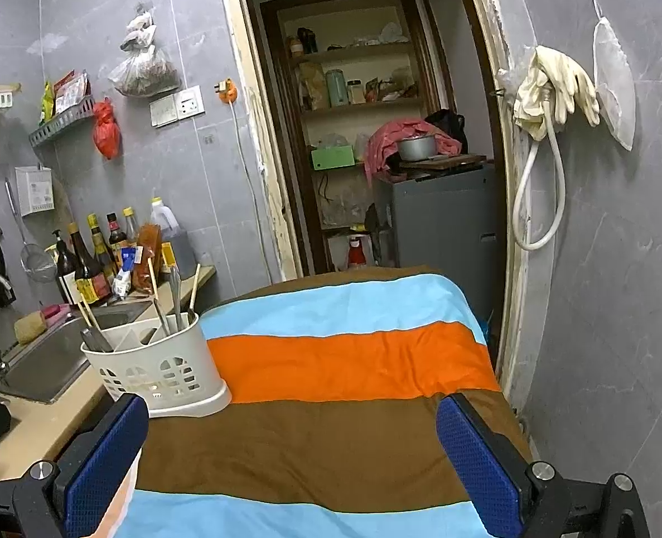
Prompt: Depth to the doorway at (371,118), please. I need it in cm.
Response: approx. 207.0 centimetres

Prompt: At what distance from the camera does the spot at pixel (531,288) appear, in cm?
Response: approx. 96.9 centimetres

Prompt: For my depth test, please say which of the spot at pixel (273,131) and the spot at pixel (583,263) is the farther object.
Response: the spot at pixel (273,131)

